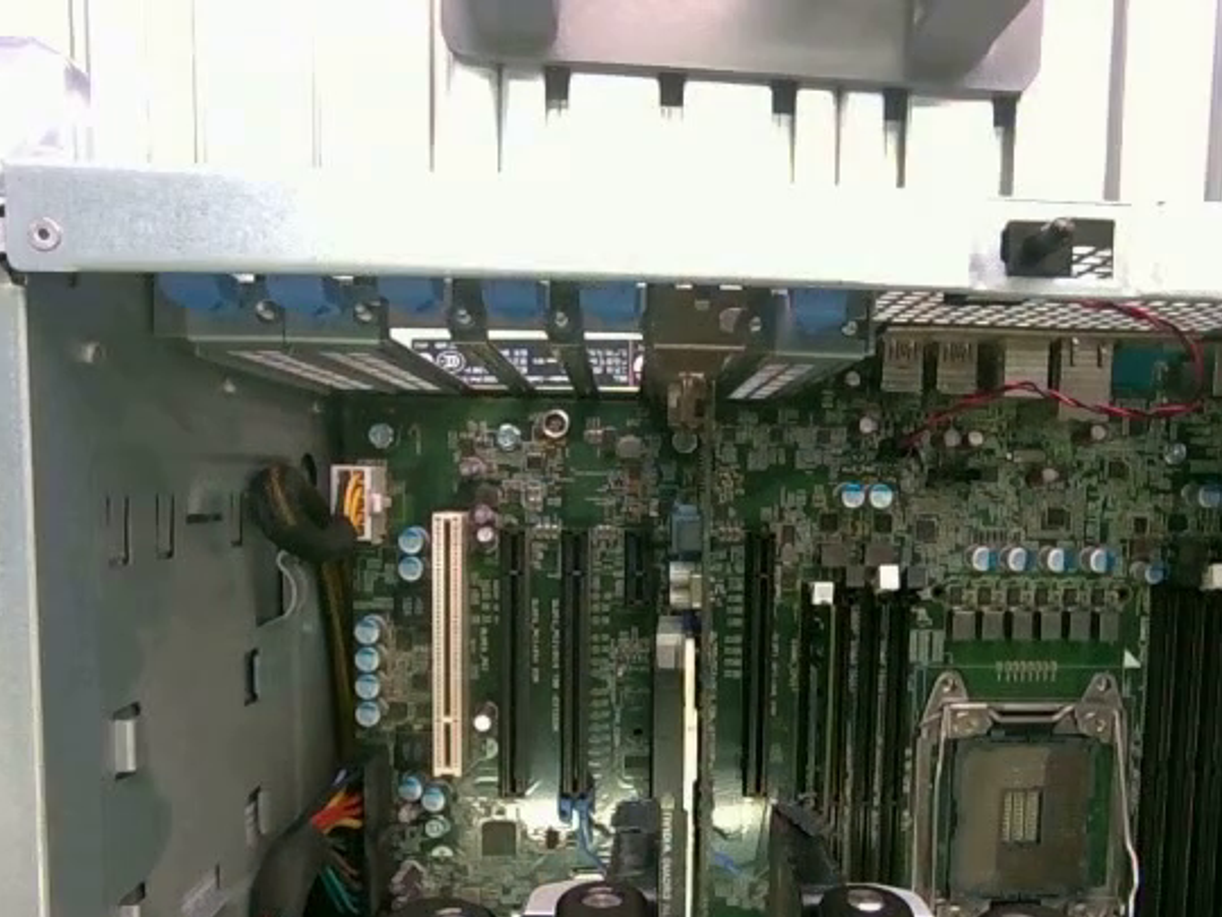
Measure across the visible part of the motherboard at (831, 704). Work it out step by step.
Physical span ~ 26.6 cm
Edges: (389, 756), (1151, 668)
Apparent span = sqrt((1151 - 389)**2 + (756 - 668)**2) = 767 px
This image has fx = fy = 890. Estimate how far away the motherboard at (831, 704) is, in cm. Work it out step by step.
Distance = focal length * physical span / apparent span = 890 * 26.6 / 767 = 30.9 cm
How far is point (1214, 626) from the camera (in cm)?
30.8
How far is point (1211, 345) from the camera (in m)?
0.278
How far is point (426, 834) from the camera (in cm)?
30.0
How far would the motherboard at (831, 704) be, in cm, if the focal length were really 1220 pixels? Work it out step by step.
Distance = focal length * physical span / apparent span = 1220 * 26.6 / 767 = 42.3 cm
